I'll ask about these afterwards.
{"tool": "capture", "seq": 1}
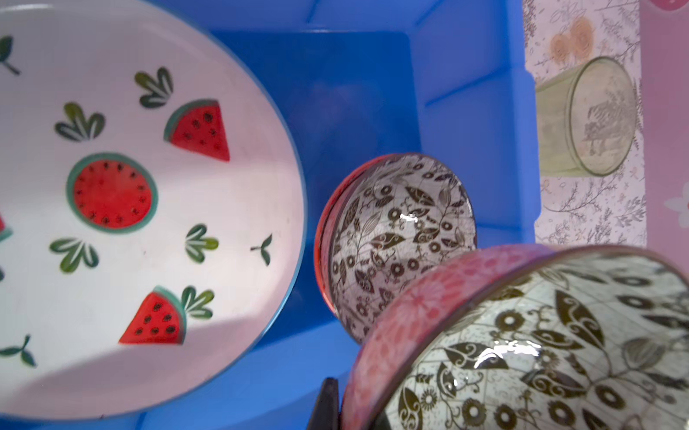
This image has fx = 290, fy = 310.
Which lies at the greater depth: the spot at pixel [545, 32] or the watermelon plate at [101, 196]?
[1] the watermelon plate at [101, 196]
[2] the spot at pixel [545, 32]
2
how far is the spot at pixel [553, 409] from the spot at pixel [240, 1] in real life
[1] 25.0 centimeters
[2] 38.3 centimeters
1
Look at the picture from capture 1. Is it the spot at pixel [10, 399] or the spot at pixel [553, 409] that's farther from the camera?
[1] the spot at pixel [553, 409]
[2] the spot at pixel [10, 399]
2
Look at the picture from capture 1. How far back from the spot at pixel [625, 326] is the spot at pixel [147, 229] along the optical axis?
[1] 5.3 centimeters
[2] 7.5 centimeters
2
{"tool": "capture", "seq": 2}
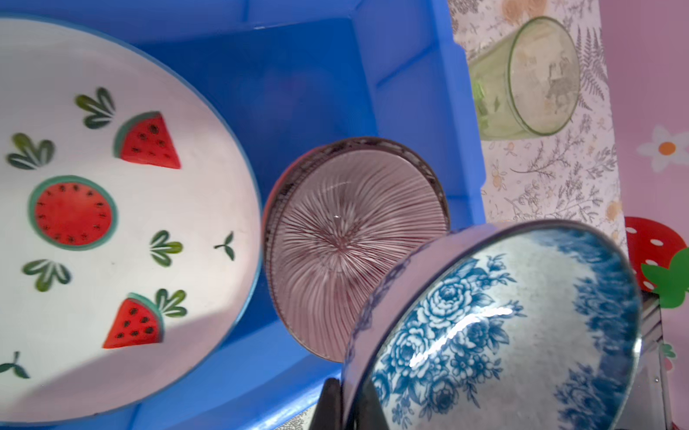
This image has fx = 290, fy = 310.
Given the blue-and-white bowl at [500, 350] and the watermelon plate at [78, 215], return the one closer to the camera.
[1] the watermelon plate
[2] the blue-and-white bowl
2
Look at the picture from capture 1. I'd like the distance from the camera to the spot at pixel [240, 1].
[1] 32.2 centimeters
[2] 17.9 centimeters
2
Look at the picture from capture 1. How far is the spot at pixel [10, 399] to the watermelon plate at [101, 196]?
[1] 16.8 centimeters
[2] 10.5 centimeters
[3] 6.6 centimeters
2
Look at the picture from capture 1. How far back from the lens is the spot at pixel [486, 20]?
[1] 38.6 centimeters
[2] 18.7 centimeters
2
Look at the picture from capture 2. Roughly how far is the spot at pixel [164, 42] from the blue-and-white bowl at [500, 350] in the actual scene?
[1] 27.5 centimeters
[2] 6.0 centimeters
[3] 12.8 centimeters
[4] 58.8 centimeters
1
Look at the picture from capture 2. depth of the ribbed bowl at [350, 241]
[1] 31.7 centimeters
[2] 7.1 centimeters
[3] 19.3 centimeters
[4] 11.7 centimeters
3
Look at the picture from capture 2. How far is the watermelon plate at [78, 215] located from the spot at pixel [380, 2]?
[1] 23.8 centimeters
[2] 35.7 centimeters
1
